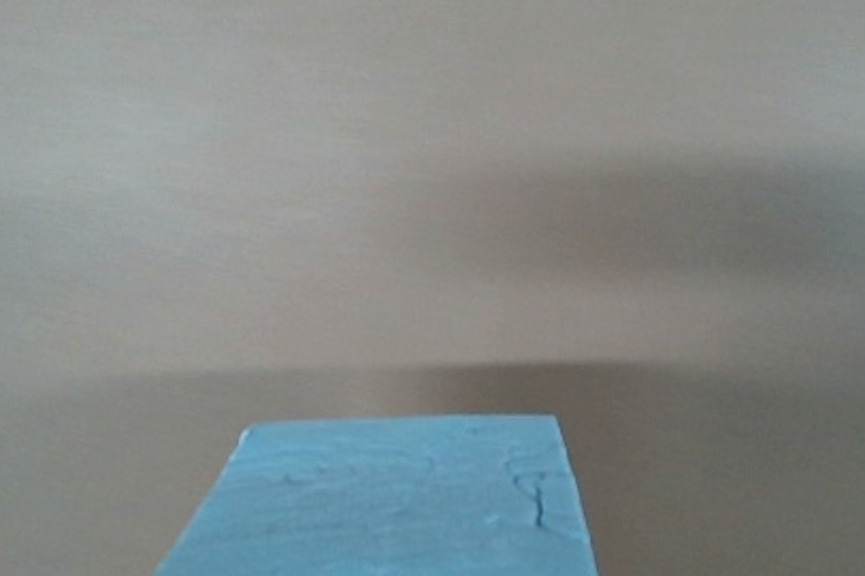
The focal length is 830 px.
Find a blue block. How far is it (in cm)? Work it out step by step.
Position in the image: (407, 555)
Edges: (165, 560), (593, 560)
Size in the image = 593 - 165 = 428 px
Real size ≈ 6.2 cm
Distance = focal length · real size / size in the image = 830 · 6.2 / 428 = 12.0 cm
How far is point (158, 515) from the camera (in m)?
0.23
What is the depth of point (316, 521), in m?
0.13
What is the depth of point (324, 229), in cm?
22.1
